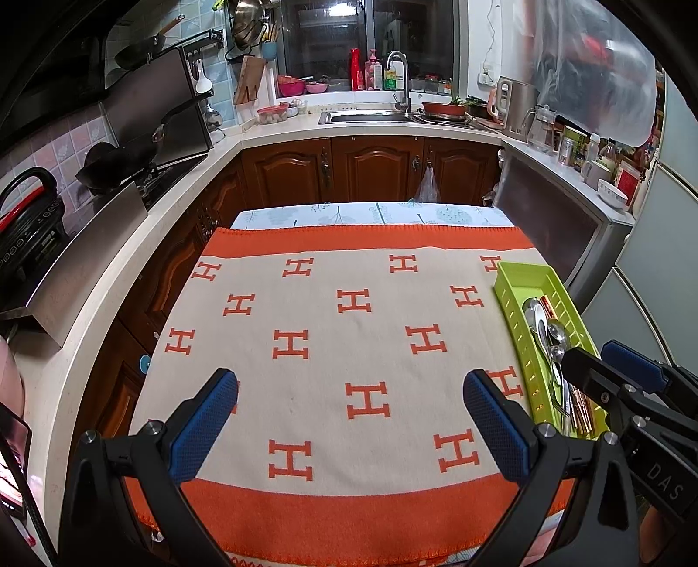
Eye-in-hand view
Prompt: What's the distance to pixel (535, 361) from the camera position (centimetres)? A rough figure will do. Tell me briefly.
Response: Looks like 26 cm.

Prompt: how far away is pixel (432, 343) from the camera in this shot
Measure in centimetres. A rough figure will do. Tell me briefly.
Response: 33 cm, roughly.

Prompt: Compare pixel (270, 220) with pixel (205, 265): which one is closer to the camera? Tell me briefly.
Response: The nearer one is pixel (205, 265).

